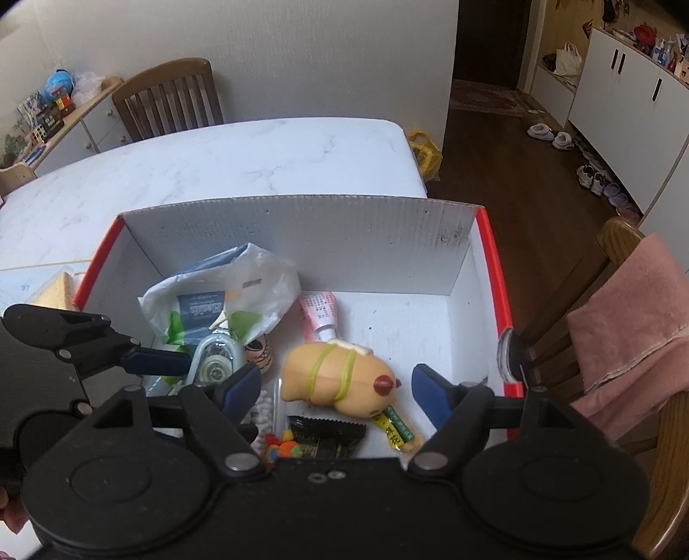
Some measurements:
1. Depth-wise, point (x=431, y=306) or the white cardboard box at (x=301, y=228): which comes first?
The white cardboard box at (x=301, y=228), it seems.
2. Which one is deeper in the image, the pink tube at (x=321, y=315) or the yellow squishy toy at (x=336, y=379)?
The pink tube is farther.
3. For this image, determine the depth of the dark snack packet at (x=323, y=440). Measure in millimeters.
Its depth is about 198 millimeters.
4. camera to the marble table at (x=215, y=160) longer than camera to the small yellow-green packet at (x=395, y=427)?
yes
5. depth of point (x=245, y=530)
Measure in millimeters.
Close to 39 millimeters.
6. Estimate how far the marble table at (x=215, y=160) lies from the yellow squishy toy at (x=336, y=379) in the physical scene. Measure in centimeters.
I get 39.0 centimeters.
